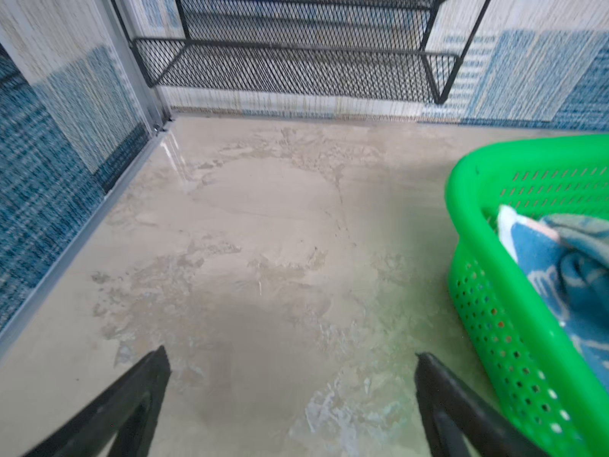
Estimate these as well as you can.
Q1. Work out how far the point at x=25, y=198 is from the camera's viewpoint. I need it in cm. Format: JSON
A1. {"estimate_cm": 24.8}

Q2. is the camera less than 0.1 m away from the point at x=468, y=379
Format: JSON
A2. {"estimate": false}

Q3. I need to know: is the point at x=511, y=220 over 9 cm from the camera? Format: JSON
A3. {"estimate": true}

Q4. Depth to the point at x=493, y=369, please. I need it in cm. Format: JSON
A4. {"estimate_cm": 17.5}

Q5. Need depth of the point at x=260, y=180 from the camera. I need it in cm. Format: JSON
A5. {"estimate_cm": 31.1}

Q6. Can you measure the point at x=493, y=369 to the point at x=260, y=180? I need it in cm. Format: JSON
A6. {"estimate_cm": 26.5}

